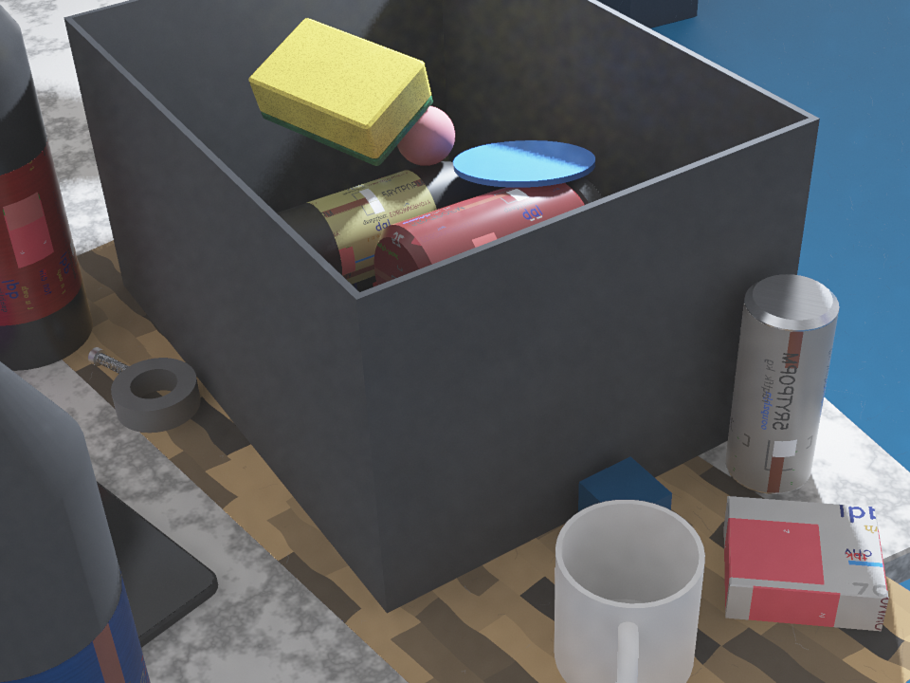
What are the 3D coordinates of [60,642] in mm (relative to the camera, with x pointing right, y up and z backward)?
(-160, -122, -547)

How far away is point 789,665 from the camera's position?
730mm

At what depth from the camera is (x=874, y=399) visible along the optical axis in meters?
2.12

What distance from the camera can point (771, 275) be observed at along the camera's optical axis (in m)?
0.81

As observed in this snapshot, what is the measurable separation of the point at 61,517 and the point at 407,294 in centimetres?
20.5

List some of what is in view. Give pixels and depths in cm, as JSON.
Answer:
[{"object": "bolt", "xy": [105, 360], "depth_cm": 95.1}, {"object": "box", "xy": [804, 563], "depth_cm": 75.1}]

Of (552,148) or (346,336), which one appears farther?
(552,148)

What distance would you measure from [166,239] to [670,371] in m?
0.34

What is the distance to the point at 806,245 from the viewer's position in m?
2.47

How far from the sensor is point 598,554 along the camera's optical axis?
74.2 centimetres

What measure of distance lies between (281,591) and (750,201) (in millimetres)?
351

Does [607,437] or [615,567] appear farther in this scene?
[607,437]

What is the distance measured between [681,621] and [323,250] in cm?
33.1

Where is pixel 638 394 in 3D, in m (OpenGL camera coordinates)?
(0.108, -0.031, -0.796)

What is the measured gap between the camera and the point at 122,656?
58.6 centimetres

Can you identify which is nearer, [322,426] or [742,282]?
[322,426]

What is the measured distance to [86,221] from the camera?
1.12m

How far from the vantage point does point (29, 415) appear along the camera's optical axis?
0.52 m
